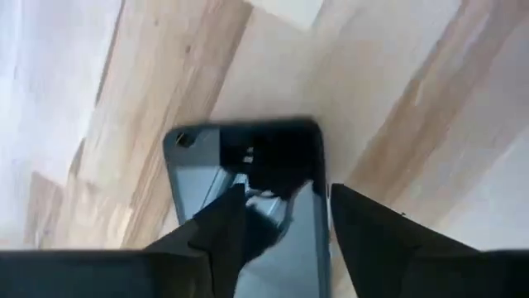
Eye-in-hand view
to point at the phone at pixel x=263, y=156 how must the gripper move in left right and up down
[millimeters] Roughly is fine. Digits only. Use signs: + is right and down.
=> [-12, -13]
How far ahead along the tool axis is the phone at pixel x=263, y=156 from the TCP in millimeters? Roughly is fine. Digits only.
=> 14
